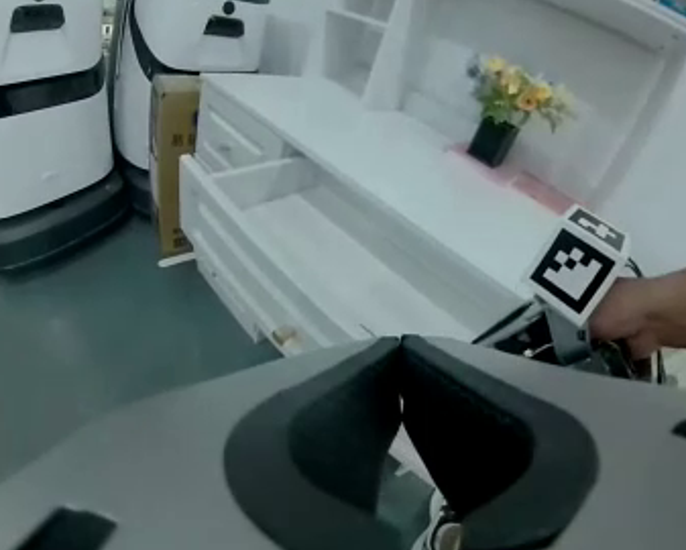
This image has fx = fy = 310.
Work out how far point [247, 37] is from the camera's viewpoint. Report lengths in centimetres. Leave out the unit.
102.0
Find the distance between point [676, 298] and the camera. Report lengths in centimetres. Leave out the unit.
16.0
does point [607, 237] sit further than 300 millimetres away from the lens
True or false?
False.
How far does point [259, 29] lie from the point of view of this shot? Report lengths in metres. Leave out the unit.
1.034
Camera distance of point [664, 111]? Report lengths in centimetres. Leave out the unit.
45.9
